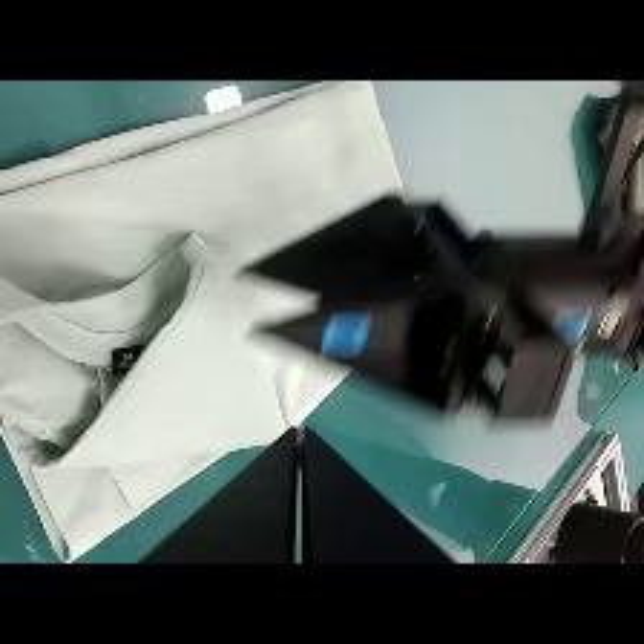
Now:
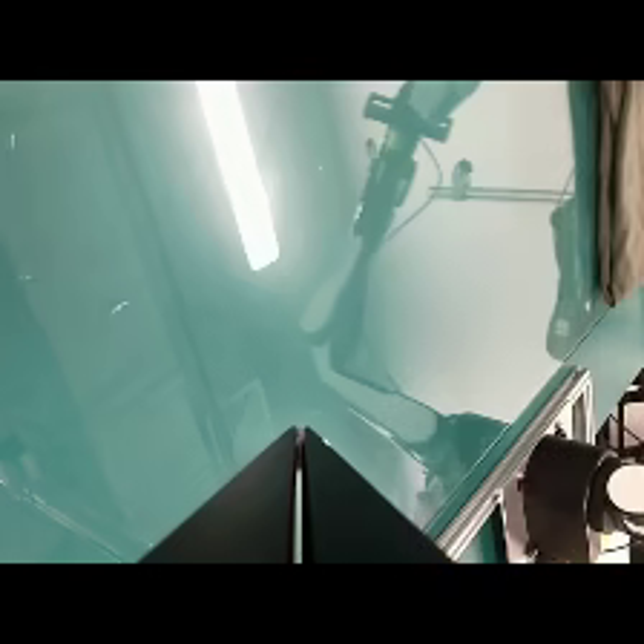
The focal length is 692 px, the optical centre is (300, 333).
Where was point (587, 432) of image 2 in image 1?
[621, 498]
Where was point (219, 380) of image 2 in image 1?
[247, 455]
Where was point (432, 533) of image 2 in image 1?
hidden
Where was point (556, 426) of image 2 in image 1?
[586, 493]
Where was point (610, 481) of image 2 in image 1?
out of view
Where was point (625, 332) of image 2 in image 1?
out of view
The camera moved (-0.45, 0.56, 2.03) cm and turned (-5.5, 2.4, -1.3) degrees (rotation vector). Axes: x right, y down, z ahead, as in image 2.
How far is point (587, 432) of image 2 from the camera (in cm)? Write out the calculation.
In image 1: (621, 498)
Lens distortion: small
Without the rotation = (621, 498) rotated by (5.5, -2.4, 1.3) degrees = (578, 433)
Disparity in x = 578 - 587 = -9 px, too small to triangulate
Estimated depth ~ 90.3 cm
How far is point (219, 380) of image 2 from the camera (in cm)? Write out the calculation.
In image 1: (247, 455)
Lens distortion: small
Without the rotation = (247, 455) rotated by (5.5, -2.4, 1.3) degrees = (217, 386)
Disparity in y = 386 - 380 = 6 px, too small to triangulate
Estimated depth ~ 44.0 cm
